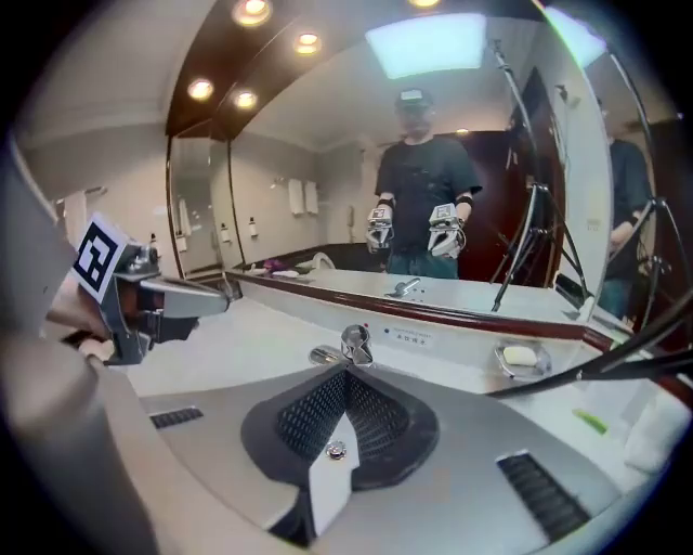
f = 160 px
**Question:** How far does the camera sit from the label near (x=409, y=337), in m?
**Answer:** 0.334 metres.

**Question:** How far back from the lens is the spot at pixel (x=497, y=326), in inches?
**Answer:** 8.9 inches.

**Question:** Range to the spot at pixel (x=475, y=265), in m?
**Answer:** 1.166 metres.

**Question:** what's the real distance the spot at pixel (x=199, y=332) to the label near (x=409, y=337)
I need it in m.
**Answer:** 0.720 metres.

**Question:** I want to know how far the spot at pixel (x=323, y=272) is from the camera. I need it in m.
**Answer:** 1.148 metres.

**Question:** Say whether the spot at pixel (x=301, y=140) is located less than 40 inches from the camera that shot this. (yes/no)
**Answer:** No.

